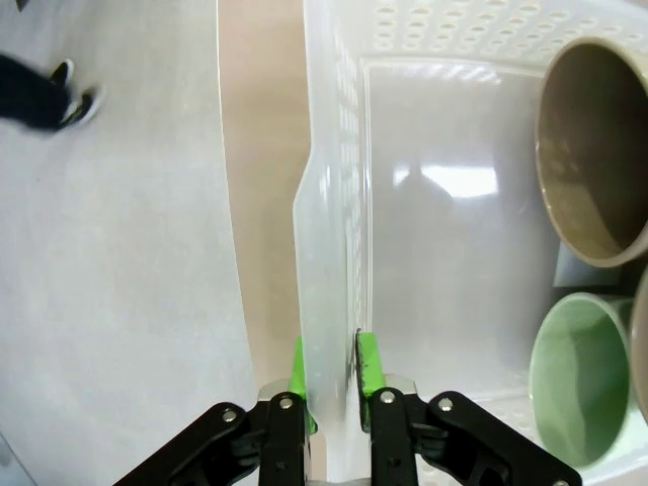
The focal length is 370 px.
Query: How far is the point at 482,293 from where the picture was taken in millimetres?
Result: 194 millimetres
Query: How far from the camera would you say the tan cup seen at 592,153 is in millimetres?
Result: 153 millimetres
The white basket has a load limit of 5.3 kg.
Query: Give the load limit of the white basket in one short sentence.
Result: The white basket's load limit is 5.3 kg.
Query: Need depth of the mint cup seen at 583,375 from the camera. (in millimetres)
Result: 164 millimetres
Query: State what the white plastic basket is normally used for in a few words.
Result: Storing and carrying things
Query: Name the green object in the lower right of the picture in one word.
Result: Cup
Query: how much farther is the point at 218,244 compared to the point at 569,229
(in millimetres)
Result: 688 millimetres
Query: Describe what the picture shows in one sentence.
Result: A gripper with green-tipped fingers holds the edge of a white plastic basket with cups in it, while a person's foot is visible on the pale floor at the upper left.
